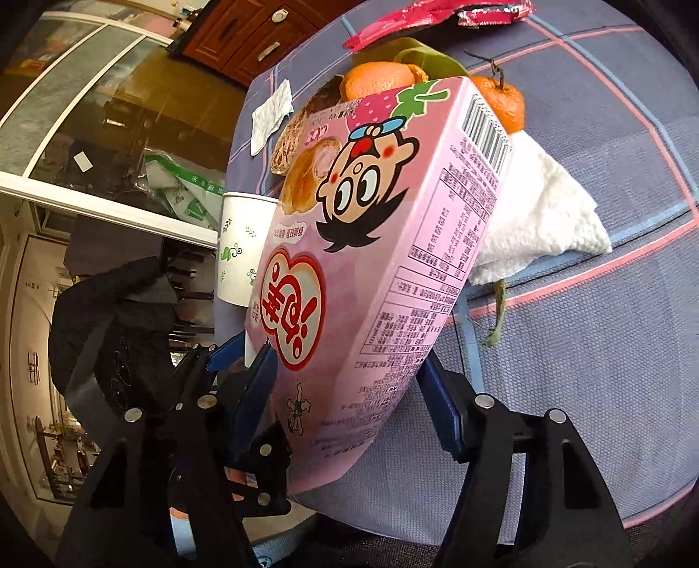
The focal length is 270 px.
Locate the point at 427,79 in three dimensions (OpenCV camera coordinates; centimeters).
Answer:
(5.3, -13.2, 13.1)

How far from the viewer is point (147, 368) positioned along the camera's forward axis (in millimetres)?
869

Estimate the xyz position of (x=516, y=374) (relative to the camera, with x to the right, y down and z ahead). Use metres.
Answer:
(0.077, 0.042, 0.100)

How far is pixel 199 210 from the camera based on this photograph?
944 millimetres

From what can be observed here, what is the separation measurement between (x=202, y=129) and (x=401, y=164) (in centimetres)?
111.7

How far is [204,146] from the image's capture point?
855 millimetres

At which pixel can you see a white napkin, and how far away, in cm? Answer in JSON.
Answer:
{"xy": [541, 219], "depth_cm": 10.0}

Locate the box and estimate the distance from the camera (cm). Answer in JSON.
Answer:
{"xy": [375, 244], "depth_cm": 7.8}

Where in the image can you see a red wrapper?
[419,17]

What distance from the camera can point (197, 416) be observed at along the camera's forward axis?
0.213 ft

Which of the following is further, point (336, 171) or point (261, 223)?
point (261, 223)

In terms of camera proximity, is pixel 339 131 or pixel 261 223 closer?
pixel 339 131

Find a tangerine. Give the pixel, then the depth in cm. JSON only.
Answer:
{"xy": [503, 100], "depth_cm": 9.6}

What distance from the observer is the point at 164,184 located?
82.5 cm

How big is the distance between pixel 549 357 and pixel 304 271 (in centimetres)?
11.5

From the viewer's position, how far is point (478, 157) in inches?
2.80

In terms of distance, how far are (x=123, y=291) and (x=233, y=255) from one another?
43.81 inches

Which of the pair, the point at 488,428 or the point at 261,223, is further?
the point at 261,223

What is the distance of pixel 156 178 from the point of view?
30.95 inches

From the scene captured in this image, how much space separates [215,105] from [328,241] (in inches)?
47.49

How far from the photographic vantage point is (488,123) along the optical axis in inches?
2.67
